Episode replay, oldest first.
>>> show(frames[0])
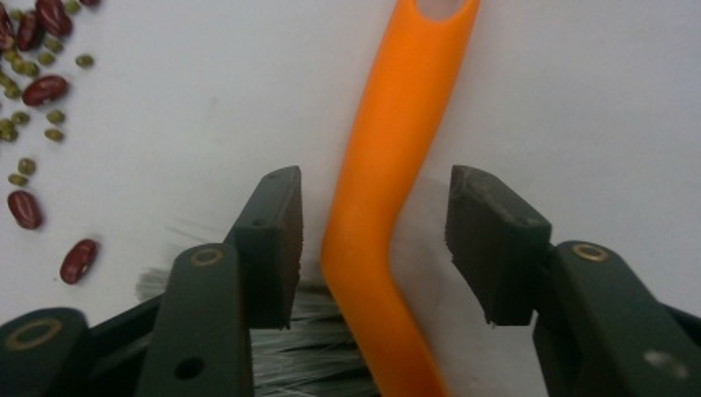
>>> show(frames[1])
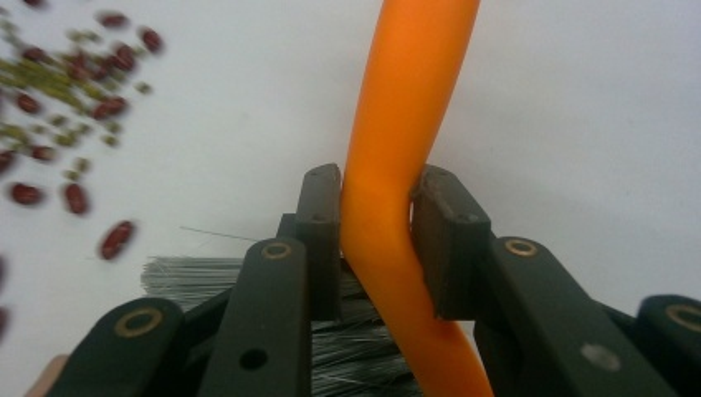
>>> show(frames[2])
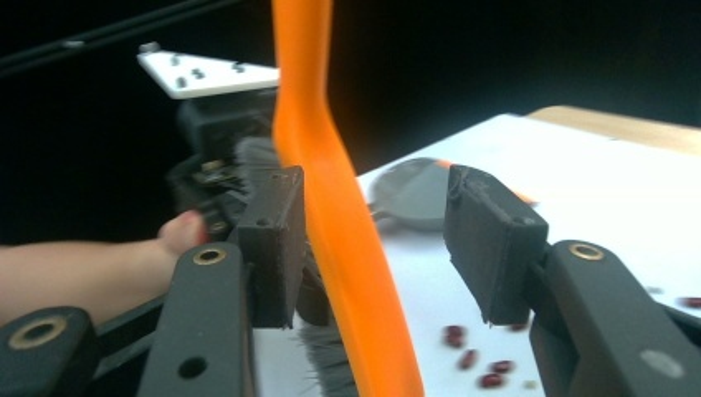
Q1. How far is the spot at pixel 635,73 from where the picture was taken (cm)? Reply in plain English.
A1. 117.4cm from the camera.

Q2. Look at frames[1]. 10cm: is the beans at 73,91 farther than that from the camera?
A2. yes

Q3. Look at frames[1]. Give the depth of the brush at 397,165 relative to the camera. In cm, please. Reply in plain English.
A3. Roughly 8.7cm.

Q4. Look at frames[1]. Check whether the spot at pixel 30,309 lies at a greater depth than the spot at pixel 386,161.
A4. yes

